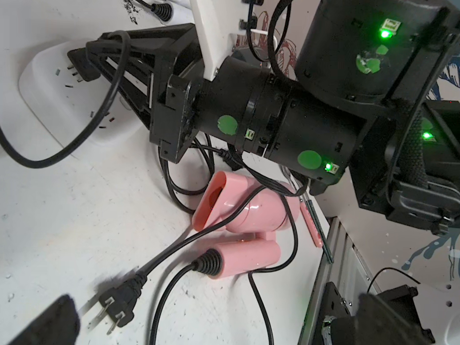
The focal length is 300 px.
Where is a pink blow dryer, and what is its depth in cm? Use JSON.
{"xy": [262, 217], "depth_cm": 35.3}
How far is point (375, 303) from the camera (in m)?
0.086
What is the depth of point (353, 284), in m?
0.604
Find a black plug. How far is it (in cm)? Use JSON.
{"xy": [120, 298], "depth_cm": 22.4}
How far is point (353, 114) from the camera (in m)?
0.189
